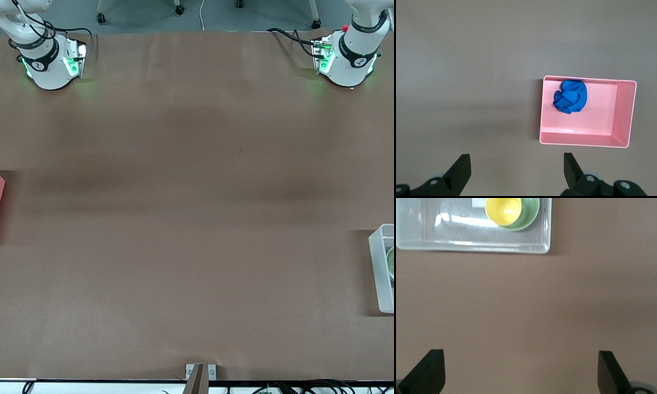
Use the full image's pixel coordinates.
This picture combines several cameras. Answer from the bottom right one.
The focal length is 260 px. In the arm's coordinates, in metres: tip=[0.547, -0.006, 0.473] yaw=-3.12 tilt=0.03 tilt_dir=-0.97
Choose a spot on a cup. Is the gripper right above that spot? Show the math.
Cup: pixel (503, 205)
Where the gripper would land: (537, 281)
Offset right in the image ≈ -0.065 m
Offset up in the image ≈ 0.170 m
Image right, in the arm's axes = (cos(yaw), sin(yaw)) = (cos(-3.12), sin(-3.12)) = (-1.000, -0.022)
Image up, in the arm's axes = (-sin(yaw), cos(yaw)) = (0.022, -1.000)
Move = offset right × image right + offset up × image up = -0.065 × (-1.000, -0.022) + 0.170 × (0.022, -1.000) = (0.069, -0.169) m
Target = tip + move = (0.547, -0.006) + (0.069, -0.169) = (0.616, -0.175) m
Distance to move = √(0.069² + (-0.169)²) = 0.183 m
Lined up (within 0.02 m)? 0.183 ≥ 0.02, so no
